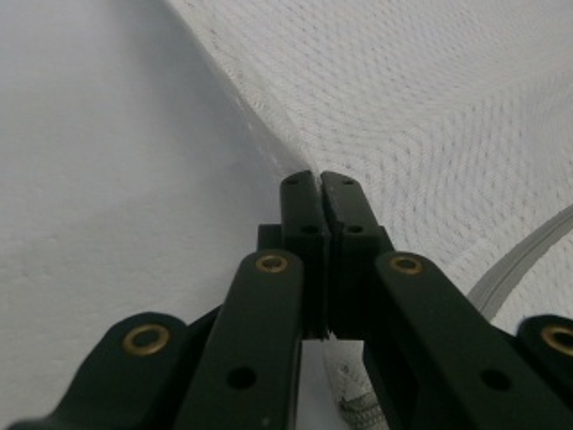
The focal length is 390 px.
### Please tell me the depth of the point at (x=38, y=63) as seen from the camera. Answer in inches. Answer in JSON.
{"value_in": 5.0}

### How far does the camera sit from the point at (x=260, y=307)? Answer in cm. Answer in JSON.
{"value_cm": 6.6}

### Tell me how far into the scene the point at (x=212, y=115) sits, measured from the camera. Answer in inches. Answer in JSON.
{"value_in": 5.6}

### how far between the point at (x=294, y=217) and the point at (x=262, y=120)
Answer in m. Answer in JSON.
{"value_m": 0.058}

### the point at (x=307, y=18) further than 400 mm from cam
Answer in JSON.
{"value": false}

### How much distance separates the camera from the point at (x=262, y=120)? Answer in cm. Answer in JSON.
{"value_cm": 13.7}

